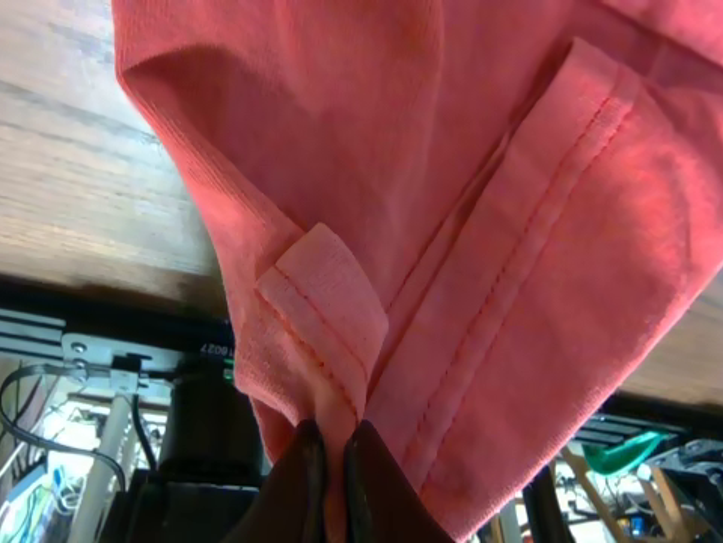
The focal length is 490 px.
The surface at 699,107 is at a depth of 0.20 m.
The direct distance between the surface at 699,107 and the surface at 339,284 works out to 0.19 m.
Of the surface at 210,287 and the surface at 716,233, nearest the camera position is the surface at 716,233.
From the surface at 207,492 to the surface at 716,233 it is 0.29 m.
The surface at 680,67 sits 0.20 m from the camera.
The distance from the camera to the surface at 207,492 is 0.27 m.
